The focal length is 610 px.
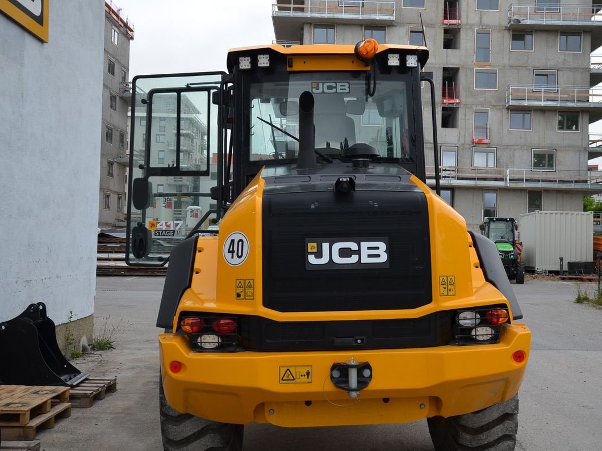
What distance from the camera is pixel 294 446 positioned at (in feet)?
16.3

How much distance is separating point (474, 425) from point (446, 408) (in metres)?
0.52

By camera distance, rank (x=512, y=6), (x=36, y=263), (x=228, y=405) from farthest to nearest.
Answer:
(x=512, y=6)
(x=36, y=263)
(x=228, y=405)

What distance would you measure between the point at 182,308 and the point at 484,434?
6.72 feet

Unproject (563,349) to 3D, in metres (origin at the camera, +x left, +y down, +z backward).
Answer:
(-4.29, 2.03, -9.94)

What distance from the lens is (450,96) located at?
146 feet

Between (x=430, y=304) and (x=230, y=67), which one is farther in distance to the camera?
(x=230, y=67)

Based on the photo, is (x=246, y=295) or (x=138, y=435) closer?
(x=246, y=295)

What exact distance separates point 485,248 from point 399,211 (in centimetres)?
82

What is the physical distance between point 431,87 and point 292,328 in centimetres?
239

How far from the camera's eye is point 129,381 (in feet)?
23.2

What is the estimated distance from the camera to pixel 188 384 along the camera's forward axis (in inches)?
132

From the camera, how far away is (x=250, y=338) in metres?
3.49

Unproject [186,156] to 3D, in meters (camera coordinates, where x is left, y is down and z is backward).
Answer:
(0.99, -0.60, -5.33)

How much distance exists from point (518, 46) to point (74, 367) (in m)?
43.6

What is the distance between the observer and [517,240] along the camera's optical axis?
32.3m

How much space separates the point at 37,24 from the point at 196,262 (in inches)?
181

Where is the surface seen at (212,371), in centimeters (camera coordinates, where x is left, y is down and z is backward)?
(48, 79, -333)

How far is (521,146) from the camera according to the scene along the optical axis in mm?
43310

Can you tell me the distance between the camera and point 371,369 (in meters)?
3.35

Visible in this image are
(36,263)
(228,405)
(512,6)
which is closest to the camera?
(228,405)

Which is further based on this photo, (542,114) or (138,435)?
(542,114)

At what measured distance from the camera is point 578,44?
43.4 metres
